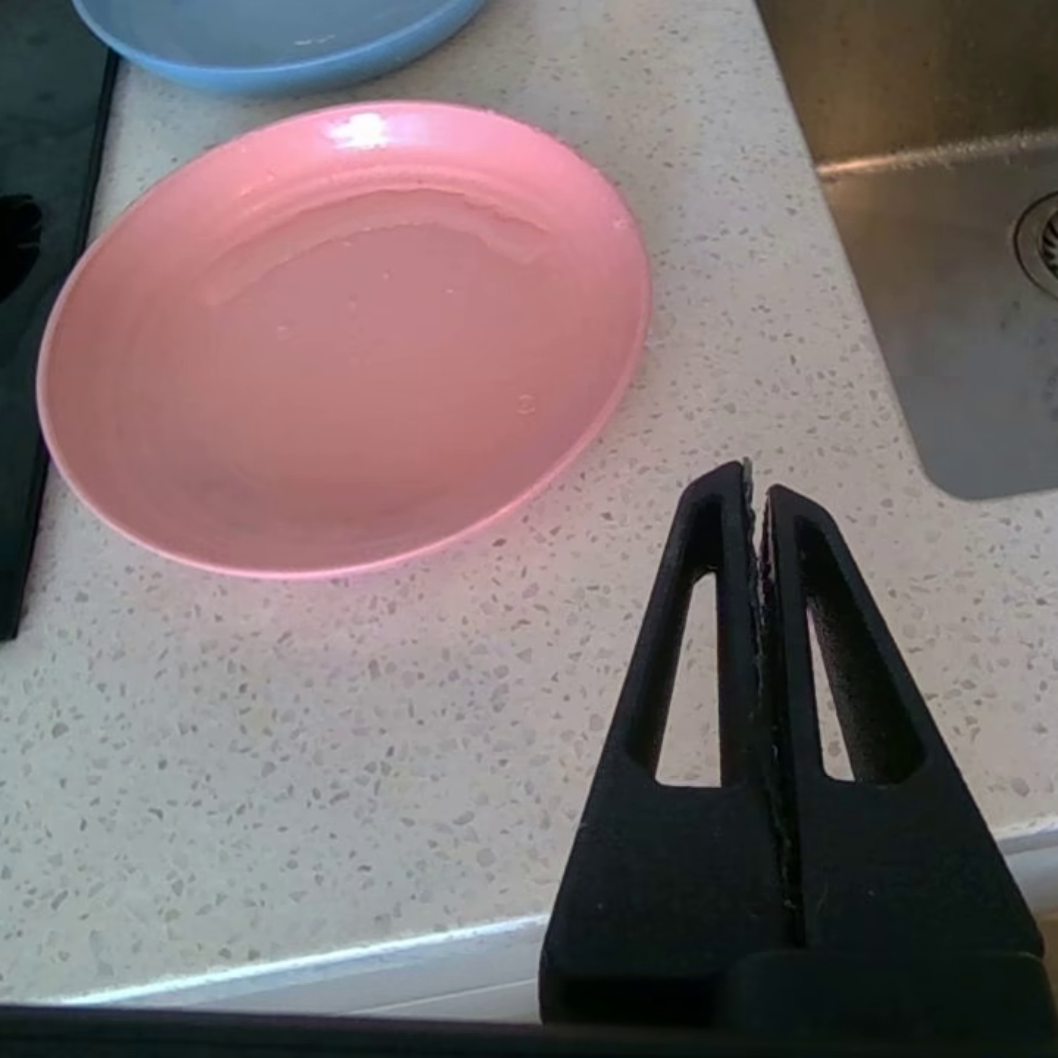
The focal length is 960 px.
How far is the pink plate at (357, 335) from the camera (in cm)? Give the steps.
Real span ≈ 20.6 cm
Edge pixels: (47, 439), (642, 240)
Span in pixels = √((642 − 47)² + (439 − 240)²) = 627 px
Depth = focal length × real span ÷ span in pixels = 960 × 20.6 ÷ 627 = 31.5 cm
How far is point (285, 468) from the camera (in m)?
0.318
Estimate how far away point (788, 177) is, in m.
0.379
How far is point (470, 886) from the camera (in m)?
0.257
